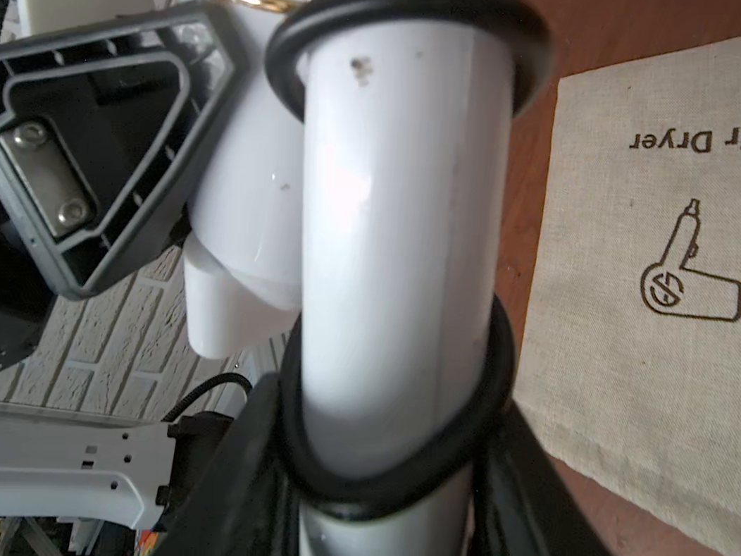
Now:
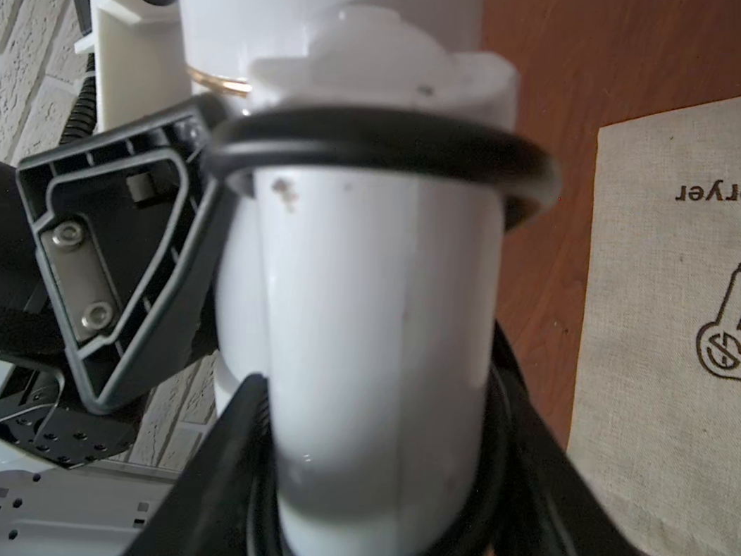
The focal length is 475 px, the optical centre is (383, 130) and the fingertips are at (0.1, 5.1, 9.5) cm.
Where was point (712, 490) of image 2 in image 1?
[647, 415]
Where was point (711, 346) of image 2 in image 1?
[654, 285]
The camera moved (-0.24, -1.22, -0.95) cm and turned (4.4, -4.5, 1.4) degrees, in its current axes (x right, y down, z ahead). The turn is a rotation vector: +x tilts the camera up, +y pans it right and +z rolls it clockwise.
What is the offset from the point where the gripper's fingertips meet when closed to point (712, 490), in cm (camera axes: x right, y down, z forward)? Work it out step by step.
In image 1: (647, 415)
Lens distortion: small, but non-square pixels can throw off triangulation
Estimated depth ≈ 24.2 cm
Right of the camera ≈ 16.9 cm
Down from the camera ≈ 17.1 cm
From the fingertips = (right, down, depth) - fingertips = (16.9, 17.1, 24.2) - (0.1, 5.1, 9.5) = (16.8, 12.0, 14.7) cm
Between the fingers? no
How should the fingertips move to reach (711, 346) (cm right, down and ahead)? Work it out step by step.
In image 1: (654, 285)
Lens distortion: small, but non-square pixels can throw off triangulation
Estimated depth ≈ 26.4 cm
Right of the camera ≈ 18.3 cm
Down from the camera ≈ 11.2 cm
From the fingertips = (right, down, depth) - fingertips = (18.3, 11.2, 26.4) - (0.1, 5.1, 9.5) = (18.2, 6.1, 16.9) cm
Between the fingers? no
